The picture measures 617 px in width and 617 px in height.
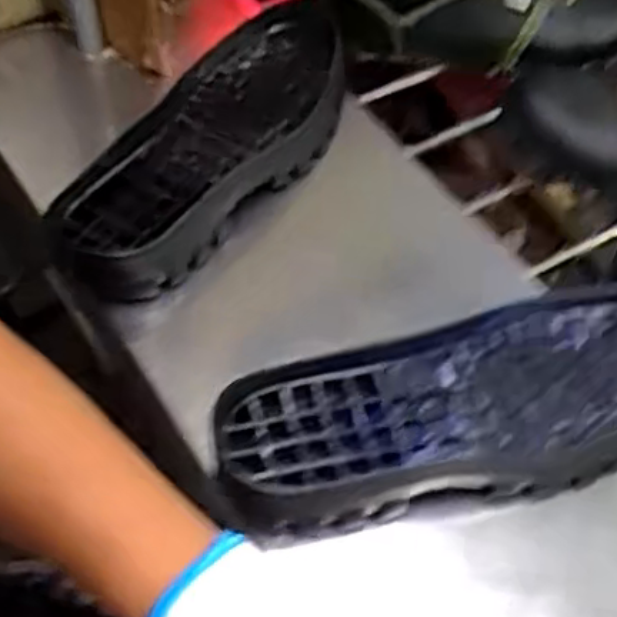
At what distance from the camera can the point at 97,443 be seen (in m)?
0.416

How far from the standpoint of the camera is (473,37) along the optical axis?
709mm

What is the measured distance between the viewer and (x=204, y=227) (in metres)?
0.582

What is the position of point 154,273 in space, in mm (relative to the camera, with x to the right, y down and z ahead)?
(-90, -20, 558)

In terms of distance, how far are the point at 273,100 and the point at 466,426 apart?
0.921 ft

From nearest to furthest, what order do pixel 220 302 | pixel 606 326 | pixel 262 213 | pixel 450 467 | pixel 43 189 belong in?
pixel 450 467 → pixel 606 326 → pixel 262 213 → pixel 43 189 → pixel 220 302

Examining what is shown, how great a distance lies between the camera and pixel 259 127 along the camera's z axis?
0.637 m

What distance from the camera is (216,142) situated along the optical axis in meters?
0.620

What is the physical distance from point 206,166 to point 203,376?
30.2 centimetres

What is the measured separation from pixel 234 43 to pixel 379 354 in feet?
0.944

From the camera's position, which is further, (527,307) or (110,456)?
(527,307)

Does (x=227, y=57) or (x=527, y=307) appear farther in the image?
(x=227, y=57)

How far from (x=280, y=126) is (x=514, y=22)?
20.5 cm

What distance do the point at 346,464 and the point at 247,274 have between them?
1.129 feet

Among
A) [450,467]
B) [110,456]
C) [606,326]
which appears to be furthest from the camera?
[606,326]

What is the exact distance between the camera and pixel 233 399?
1.627 ft

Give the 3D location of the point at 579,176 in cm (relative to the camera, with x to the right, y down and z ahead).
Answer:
(19.8, -9.6, 67.7)

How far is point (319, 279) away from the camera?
783 millimetres

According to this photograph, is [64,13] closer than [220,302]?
Yes

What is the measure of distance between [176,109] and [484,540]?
0.332 metres

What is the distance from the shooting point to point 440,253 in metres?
0.720

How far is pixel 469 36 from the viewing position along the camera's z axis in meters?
0.709

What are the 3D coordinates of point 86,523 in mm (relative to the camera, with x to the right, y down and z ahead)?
(-93, 91, 394)
